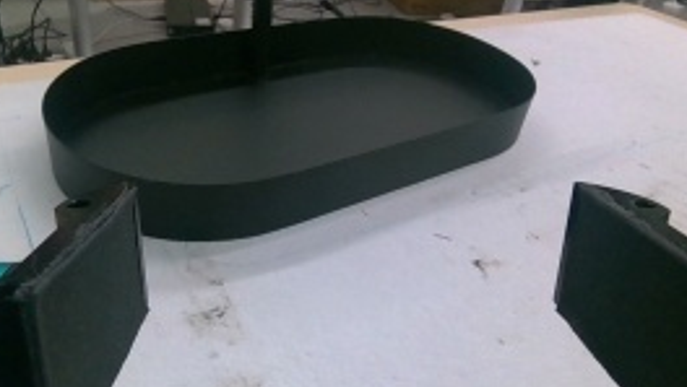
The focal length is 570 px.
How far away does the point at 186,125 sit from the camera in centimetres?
31.6

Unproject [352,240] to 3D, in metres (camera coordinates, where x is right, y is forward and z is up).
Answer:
(0.004, 0.258, -0.021)

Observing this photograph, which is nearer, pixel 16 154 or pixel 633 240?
pixel 633 240

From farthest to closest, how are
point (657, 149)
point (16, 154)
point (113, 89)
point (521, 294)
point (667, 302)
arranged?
point (657, 149) > point (113, 89) > point (16, 154) > point (521, 294) > point (667, 302)

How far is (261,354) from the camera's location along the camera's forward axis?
198mm

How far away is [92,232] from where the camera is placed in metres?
0.079

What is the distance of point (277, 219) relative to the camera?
0.252 m

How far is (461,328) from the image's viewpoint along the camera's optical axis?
0.730 feet

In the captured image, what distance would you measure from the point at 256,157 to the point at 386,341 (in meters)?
0.133

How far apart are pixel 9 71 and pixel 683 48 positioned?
0.591 metres

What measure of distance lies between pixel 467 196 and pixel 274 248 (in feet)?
0.366

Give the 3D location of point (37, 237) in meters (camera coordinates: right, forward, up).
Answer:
(-0.130, 0.230, -0.019)

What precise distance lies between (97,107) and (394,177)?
0.560 ft

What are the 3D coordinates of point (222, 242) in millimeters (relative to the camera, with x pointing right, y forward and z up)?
(-53, 243, -22)

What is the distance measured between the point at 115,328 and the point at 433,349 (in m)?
0.148

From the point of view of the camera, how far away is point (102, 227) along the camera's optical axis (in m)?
0.082

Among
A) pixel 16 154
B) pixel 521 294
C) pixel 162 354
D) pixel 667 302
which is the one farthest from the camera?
pixel 16 154

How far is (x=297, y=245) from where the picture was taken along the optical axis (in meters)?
0.249

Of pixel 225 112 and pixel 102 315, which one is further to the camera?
pixel 225 112

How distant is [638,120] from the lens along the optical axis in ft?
1.346

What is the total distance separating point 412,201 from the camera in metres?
0.289

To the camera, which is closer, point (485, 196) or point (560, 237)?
point (560, 237)

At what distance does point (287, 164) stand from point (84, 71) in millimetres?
122
